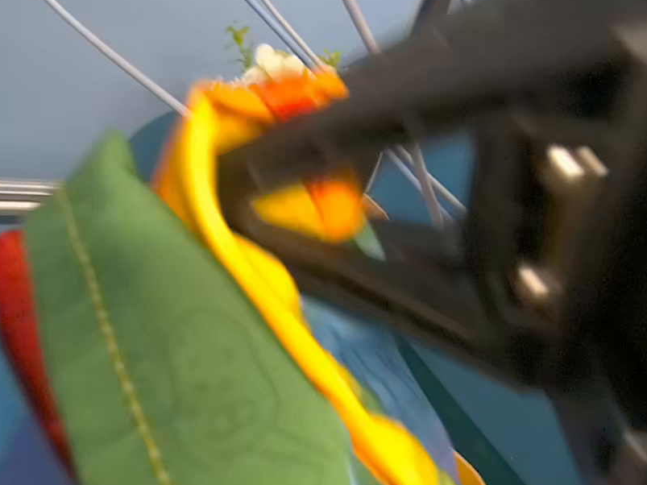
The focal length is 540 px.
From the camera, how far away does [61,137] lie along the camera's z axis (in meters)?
0.671

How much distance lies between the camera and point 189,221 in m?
0.088

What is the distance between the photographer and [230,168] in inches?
3.72

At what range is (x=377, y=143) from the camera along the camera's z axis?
0.297 feet

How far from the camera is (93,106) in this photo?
669 mm
